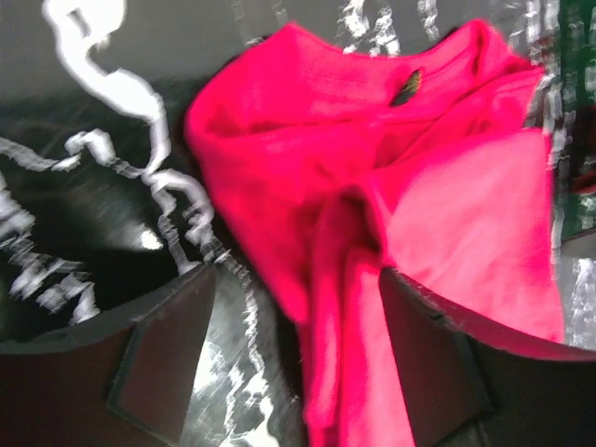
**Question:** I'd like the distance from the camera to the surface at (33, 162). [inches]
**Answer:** 4.4 in

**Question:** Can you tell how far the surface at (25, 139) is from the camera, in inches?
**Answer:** 4.4 in

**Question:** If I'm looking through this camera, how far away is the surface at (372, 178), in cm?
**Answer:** 13.9 cm

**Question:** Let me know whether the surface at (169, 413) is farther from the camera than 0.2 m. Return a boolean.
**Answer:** false

